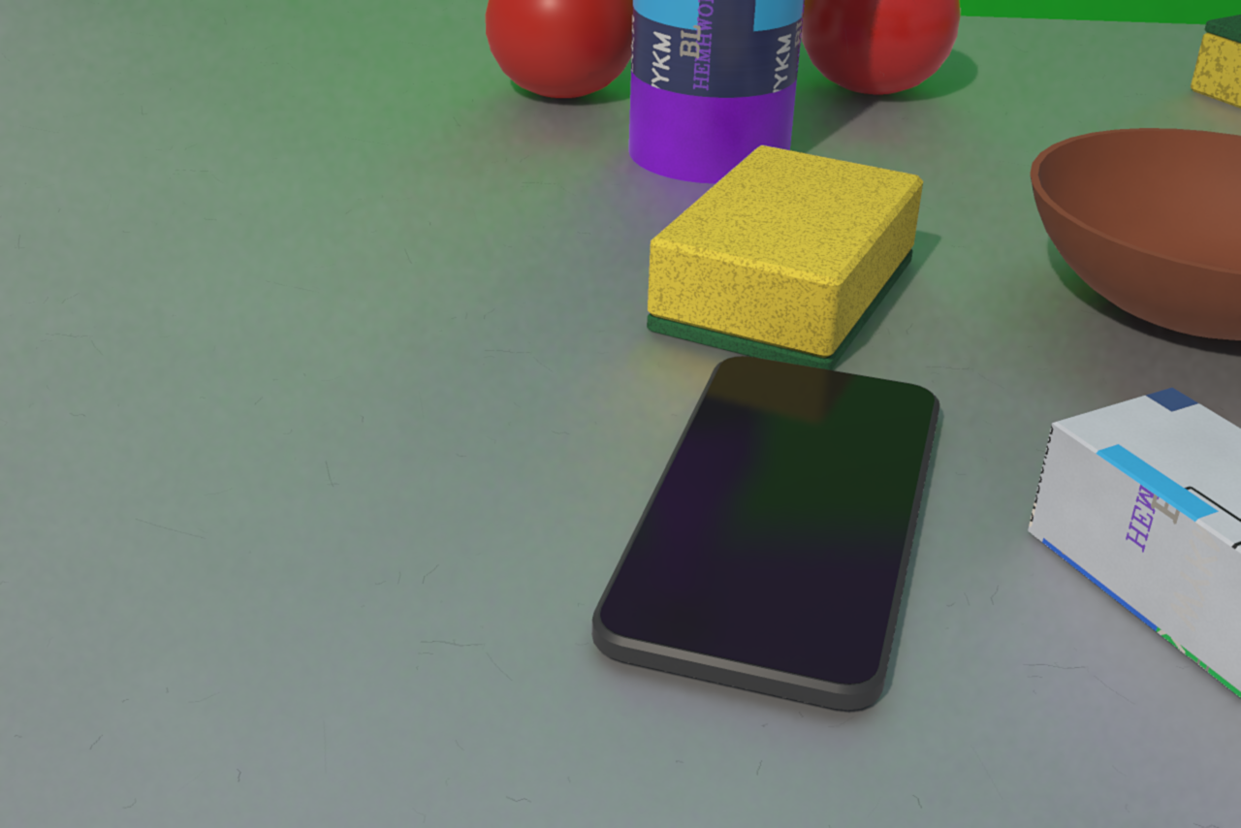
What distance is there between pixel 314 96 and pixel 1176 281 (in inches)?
17.19

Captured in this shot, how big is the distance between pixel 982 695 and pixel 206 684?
0.19 meters

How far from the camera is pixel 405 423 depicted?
0.45 metres

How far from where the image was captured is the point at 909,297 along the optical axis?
0.54 meters

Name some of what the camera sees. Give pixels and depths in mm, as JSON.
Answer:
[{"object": "phone", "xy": [778, 535], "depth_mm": 392}]

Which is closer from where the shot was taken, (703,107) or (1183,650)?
(1183,650)

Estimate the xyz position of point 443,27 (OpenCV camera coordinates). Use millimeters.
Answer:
(-104, -228, 826)

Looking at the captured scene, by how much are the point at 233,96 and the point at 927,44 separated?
1.155 ft

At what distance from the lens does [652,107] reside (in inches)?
24.64

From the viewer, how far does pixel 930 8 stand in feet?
2.29

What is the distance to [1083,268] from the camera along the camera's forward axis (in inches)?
20.07

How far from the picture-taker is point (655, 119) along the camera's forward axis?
2.059 ft

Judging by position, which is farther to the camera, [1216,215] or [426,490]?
[1216,215]

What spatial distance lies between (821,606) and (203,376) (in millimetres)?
230

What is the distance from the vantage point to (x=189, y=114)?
27.09 inches

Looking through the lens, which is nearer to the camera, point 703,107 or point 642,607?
point 642,607

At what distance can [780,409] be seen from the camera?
450mm

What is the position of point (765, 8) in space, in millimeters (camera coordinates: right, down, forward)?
(61, -172, 595)
